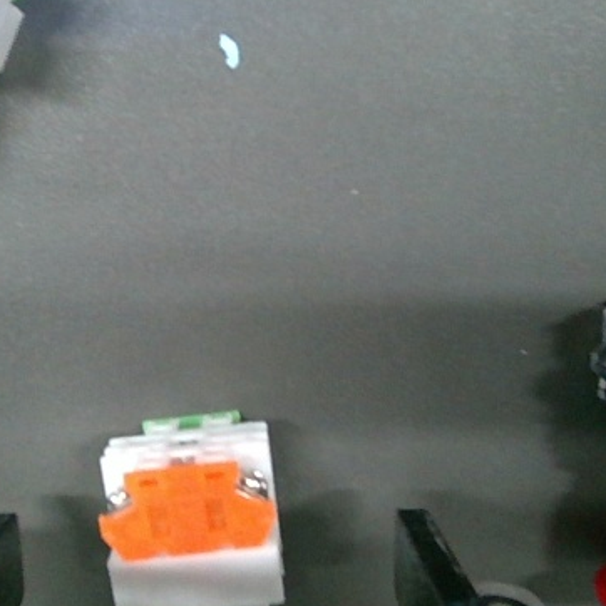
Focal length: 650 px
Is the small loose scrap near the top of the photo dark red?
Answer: No, it's pale, nearly white.
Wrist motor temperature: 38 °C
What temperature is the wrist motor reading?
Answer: 38 °C
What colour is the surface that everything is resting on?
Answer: The surface is grey.
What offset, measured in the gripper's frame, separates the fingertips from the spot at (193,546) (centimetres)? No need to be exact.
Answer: 0 centimeters to the left, 1 centimeter up and 3 centimeters back.
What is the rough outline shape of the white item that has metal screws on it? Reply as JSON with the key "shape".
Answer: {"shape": "rectangle"}
